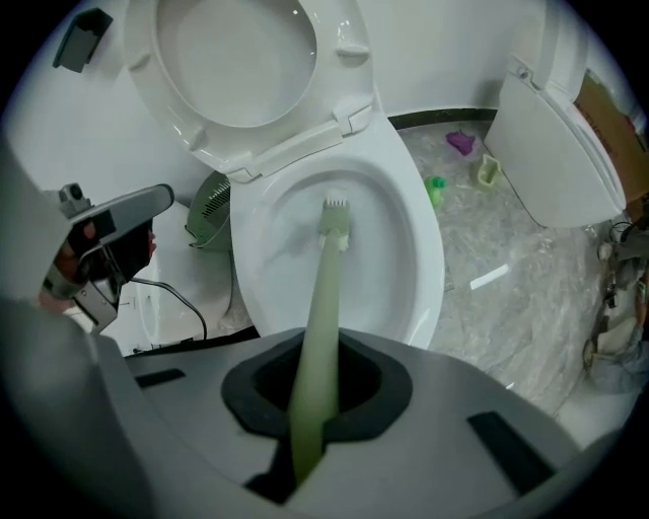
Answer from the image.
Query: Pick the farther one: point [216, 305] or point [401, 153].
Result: Point [216, 305] is the more distant one.
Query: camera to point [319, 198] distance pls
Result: Close to 15.6 inches.
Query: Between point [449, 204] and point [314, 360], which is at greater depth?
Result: It's point [449, 204].
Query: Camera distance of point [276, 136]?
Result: Roughly 9.1 inches from the viewpoint.
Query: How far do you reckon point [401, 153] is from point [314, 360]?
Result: approx 12.0 inches
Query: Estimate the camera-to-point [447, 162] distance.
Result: I'd estimate 21.3 inches.
